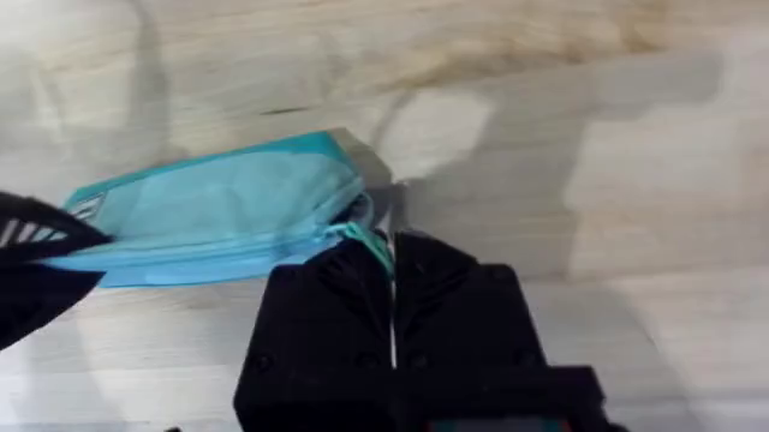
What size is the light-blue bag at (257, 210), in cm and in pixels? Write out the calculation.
True size ≈ 14.5 cm
Endpoints: (91, 247), (363, 187)
Size in the image = sqrt((363 - 91)^2 + (247 - 187)^2) = 279 px
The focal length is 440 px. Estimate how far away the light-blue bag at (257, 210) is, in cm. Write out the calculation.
Depth = focal length * true size / size in the image = 440 * 14.5 / 279 = 22.9 cm
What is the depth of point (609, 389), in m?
0.293
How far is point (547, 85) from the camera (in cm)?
27.0
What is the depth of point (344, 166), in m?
0.237
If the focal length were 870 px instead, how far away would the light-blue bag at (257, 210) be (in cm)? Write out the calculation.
Depth = focal length * true size / size in the image = 870 * 14.5 / 279 = 45.2 cm
